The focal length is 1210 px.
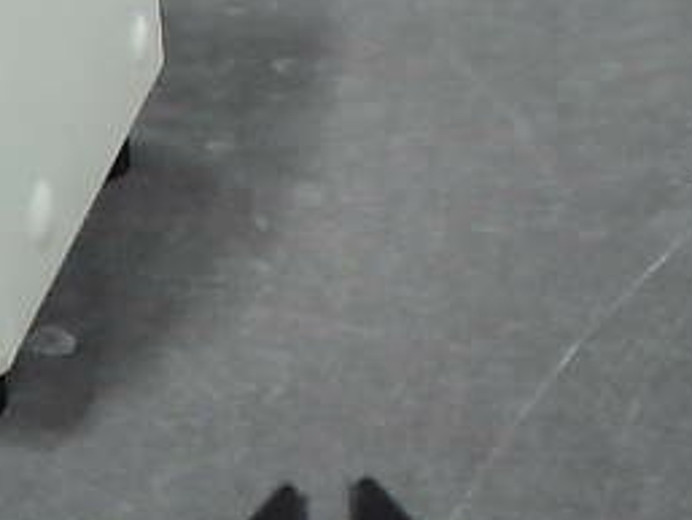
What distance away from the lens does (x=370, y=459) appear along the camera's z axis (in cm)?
32.2

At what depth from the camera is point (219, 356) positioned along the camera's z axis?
0.358 m

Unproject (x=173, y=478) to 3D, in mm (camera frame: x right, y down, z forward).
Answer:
(-45, 57, 315)

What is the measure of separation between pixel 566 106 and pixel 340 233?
13.9cm

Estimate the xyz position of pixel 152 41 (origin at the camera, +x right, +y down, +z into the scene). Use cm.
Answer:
(-7.1, -7.9, 43.8)

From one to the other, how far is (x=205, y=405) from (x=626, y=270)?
149mm

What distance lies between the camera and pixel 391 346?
0.364 m

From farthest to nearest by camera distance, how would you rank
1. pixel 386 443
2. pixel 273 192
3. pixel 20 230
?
pixel 273 192
pixel 386 443
pixel 20 230

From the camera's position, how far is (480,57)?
1.805 ft

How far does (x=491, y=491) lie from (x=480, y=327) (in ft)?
0.238

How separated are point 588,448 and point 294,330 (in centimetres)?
9.6

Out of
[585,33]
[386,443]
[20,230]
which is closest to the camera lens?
[20,230]

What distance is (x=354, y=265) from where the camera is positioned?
40.2 centimetres

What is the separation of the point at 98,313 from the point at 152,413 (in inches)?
2.10

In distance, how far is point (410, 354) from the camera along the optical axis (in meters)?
0.361

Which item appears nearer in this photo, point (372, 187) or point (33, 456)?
point (33, 456)

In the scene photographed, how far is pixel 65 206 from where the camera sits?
0.341m

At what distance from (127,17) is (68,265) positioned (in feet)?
0.278

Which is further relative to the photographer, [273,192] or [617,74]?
[617,74]

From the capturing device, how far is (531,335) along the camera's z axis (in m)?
0.369

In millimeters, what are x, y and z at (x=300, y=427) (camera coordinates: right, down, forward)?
(-13, 46, 332)

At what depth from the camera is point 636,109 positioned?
0.504 metres
